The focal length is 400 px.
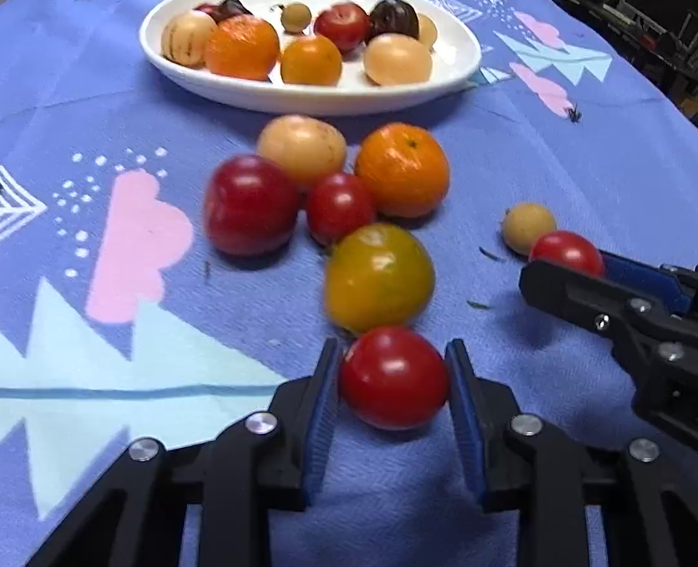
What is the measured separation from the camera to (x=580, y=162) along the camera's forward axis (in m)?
0.235

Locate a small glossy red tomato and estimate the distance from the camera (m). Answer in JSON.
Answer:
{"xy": [394, 377], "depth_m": 0.103}

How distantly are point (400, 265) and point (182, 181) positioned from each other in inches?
4.81

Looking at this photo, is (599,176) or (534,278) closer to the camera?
(534,278)

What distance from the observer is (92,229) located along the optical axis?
6.31 inches

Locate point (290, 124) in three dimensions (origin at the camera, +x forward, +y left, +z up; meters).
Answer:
(0.162, 0.027, 0.068)

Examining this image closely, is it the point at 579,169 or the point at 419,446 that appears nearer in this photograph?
the point at 419,446

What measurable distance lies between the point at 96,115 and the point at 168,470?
0.231 meters

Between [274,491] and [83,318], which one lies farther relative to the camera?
[83,318]

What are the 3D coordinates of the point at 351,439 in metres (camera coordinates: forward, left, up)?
(0.126, 0.000, -0.053)

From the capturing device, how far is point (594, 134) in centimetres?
26.2

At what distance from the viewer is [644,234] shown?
205 mm

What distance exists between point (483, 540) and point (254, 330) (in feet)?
0.366

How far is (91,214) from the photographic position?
0.540 feet

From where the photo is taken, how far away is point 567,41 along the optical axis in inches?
14.54

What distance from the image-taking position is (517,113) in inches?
10.10

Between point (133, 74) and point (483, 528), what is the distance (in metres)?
0.329

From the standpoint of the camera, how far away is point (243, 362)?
5.41 inches
